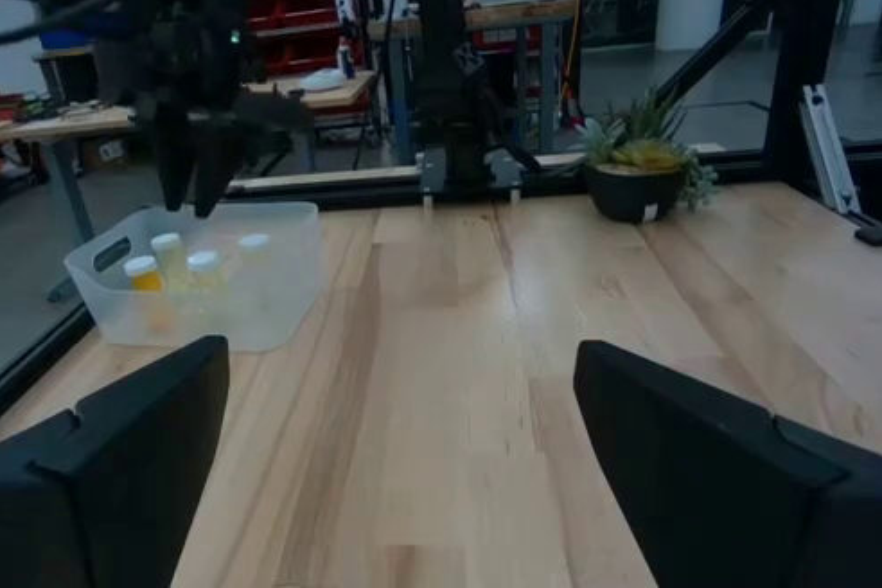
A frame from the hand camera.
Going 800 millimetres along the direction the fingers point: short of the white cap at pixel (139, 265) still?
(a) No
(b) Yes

(a)

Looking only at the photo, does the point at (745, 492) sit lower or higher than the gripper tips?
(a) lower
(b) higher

(a)

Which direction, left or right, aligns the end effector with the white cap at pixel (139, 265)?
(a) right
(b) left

(b)

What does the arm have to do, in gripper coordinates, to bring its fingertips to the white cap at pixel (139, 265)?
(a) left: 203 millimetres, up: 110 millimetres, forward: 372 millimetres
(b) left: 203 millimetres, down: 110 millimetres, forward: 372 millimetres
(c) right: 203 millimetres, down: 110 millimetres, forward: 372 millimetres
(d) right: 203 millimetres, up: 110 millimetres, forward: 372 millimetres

(b)

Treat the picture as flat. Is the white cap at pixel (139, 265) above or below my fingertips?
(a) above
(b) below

(a)

